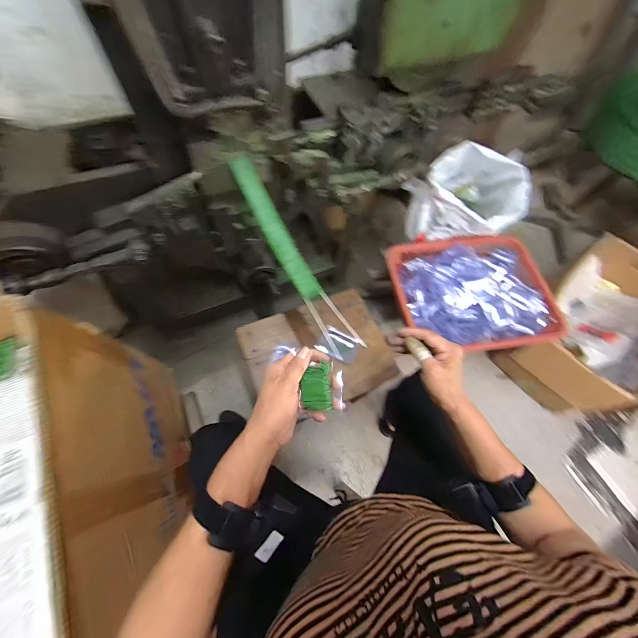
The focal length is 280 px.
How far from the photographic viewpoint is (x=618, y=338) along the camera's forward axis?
1040mm

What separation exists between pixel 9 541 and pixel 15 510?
0.03 metres

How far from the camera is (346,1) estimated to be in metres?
0.91

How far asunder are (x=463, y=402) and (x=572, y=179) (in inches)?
82.02

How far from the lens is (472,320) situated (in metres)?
0.85

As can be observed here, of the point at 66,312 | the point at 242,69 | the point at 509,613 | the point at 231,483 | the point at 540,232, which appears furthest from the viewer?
the point at 540,232

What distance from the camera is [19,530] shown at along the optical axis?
347 millimetres

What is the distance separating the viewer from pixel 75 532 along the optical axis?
12.76 inches

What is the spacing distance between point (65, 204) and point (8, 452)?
46.4cm

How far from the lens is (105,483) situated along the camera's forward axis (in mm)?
401

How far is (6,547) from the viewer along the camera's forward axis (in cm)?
33.8

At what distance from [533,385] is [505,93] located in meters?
0.98

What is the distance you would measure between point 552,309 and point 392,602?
3.238 feet

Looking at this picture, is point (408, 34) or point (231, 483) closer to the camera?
point (231, 483)

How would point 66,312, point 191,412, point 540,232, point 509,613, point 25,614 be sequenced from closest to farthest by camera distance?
point 509,613, point 25,614, point 66,312, point 191,412, point 540,232

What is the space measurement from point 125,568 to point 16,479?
0.19m

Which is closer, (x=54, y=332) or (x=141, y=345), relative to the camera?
(x=54, y=332)

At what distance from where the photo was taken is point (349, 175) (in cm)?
72.8

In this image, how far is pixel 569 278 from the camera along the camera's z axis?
4.727ft

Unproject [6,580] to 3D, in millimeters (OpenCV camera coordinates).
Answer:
(-364, 304, 326)

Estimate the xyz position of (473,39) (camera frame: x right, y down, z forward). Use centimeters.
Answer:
(32.1, -58.0, 58.2)

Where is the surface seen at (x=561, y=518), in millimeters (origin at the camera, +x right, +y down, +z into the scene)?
(298, 245, 345)

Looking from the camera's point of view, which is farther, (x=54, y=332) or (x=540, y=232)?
(x=540, y=232)
